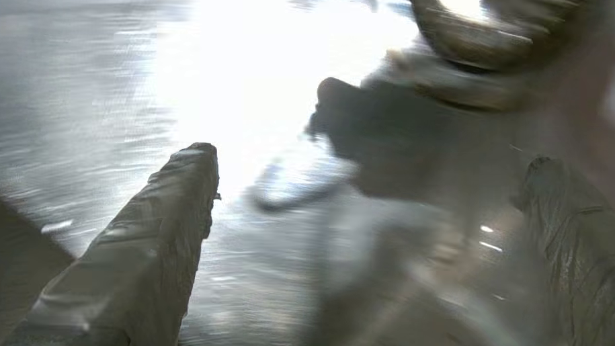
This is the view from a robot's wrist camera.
Estimate how far from the lens the surface at (374,121) is. Give it in centimeters. Answer in a sentence.
Its depth is about 22.3 cm.
Could you work out the distance between the surface at (439,338) and the surface at (443,319), in centimeters? Tell me briefly.
Roughly 1.2 cm in a straight line.
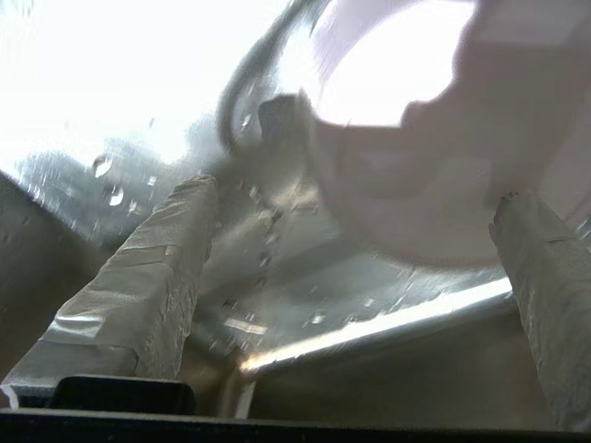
Estimate how far from the lens the bowl @ (465,154) is. Give it in centimeters. Answer in a sentence.
Its depth is about 15.7 cm.
Could you work out the distance between the bowl @ (465,154) and the surface at (375,245), in centimeters? Tell me briefly.
Roughly 6.2 cm in a straight line.
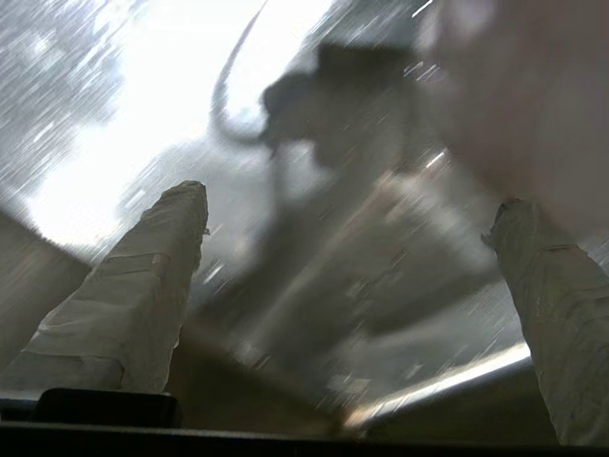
Estimate how far from the lens the surface at (255,219) is. Give it in centimeters. Answer in a sentence.
Its depth is about 21.9 cm.
Could you work out the distance between the surface at (438,383) and the surface at (291,223), in centimeters? Tell me briefly.
Roughly 14.4 cm in a straight line.
